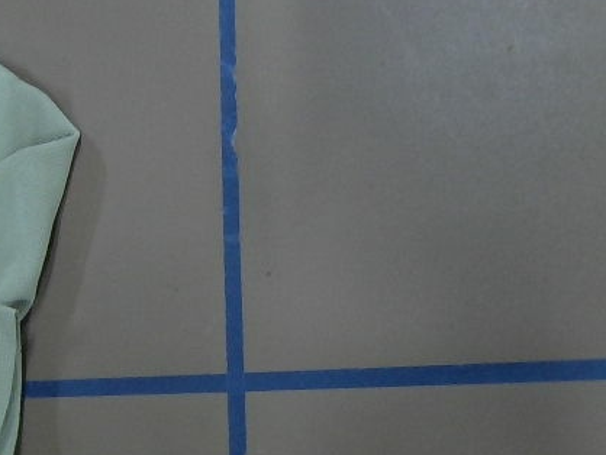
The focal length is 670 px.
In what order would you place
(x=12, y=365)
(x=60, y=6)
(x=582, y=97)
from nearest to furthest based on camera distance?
(x=582, y=97) → (x=12, y=365) → (x=60, y=6)

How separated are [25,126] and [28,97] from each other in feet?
0.059

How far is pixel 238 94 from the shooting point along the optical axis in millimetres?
386

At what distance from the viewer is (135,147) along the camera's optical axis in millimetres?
398

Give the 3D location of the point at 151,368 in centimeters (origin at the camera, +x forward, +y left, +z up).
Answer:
(37.3, 8.4, -7.9)

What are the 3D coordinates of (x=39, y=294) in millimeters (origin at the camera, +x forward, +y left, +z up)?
(400, 157, -40)

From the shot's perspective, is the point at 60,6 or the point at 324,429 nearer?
the point at 324,429

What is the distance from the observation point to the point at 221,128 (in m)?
0.386

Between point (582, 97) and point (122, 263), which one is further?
point (122, 263)

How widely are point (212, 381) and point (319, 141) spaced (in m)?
0.143

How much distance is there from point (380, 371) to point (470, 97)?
0.149 m

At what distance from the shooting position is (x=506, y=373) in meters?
0.324

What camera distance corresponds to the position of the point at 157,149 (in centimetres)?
39.4

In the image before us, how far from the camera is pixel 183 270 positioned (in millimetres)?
377

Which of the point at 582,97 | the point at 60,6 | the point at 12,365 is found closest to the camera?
the point at 582,97

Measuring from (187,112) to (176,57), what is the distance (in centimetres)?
3.6

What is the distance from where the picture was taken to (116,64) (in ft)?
1.349

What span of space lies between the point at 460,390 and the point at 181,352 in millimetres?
150

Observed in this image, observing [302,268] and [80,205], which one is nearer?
[302,268]

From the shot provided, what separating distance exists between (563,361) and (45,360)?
0.284 m

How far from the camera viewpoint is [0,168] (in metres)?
0.408

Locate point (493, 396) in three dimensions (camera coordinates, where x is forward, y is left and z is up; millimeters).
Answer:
(324, -93, -82)

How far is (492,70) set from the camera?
349 mm
